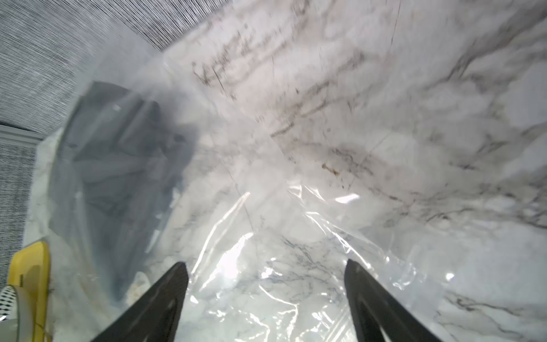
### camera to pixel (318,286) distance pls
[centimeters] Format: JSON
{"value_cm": 18.1}

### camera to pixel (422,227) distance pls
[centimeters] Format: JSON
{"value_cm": 15.3}

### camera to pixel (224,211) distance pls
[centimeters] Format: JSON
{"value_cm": 24.1}

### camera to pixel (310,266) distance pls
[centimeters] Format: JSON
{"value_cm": 18.6}

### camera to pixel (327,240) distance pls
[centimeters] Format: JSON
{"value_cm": 18.3}

